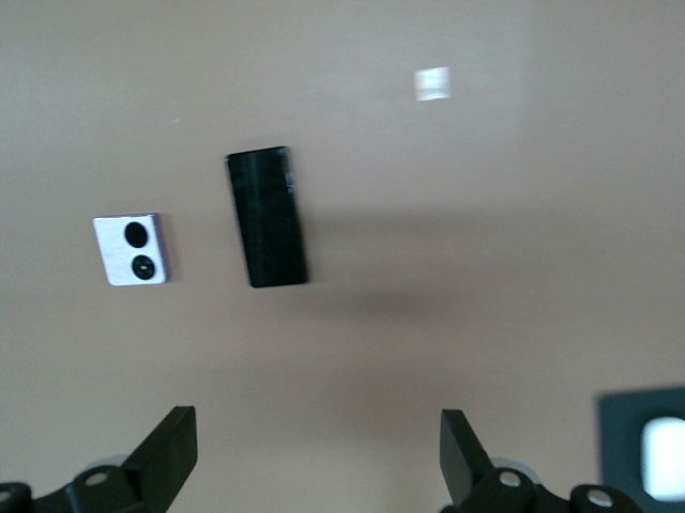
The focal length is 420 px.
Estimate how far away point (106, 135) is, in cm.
46.8
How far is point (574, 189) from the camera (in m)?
0.434
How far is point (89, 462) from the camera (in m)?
0.607
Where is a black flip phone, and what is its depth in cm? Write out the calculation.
Position in the image: (262, 184)
Opposite edges: (256, 150), (279, 284)
Apparent size = sqrt((279 - 256)**2 + (284 - 150)**2) = 136 px
True size ~ 15.4 cm
Depth = focal length * true size / apparent size = 420 * 15.4 / 136 = 47.6 cm
